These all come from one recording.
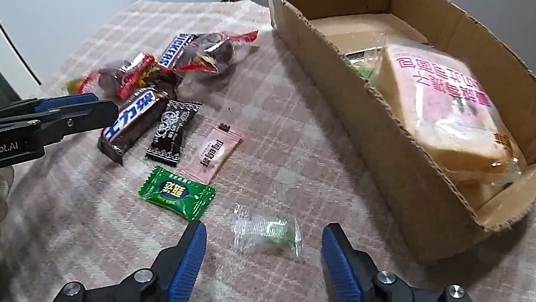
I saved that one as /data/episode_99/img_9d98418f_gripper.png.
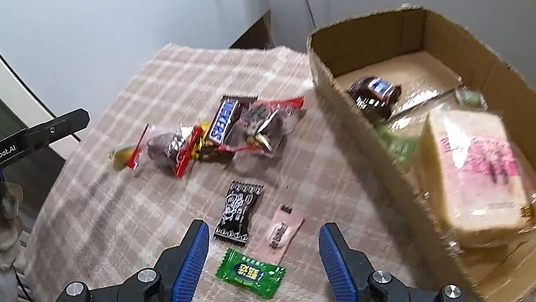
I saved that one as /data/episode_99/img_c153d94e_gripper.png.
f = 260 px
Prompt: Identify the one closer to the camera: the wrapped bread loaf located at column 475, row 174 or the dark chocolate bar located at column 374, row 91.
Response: wrapped bread loaf

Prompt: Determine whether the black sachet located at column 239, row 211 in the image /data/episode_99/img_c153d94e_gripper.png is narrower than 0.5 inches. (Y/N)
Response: N

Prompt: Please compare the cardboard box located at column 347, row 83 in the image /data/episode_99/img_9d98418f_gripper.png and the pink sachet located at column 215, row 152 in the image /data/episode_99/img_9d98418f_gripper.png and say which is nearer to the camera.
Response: cardboard box

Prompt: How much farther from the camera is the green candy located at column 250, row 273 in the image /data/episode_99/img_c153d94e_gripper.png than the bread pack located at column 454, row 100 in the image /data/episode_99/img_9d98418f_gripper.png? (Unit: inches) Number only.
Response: 2.1

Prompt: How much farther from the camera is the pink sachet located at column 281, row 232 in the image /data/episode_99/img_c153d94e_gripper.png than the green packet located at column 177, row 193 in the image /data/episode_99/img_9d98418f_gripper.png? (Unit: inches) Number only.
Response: 1.3

